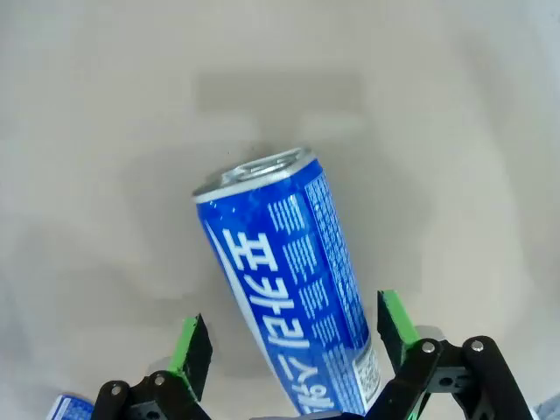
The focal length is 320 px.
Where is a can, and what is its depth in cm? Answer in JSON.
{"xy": [267, 213], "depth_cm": 10.0}
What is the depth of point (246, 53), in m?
0.130
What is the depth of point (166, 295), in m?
0.158
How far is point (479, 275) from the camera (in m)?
0.176
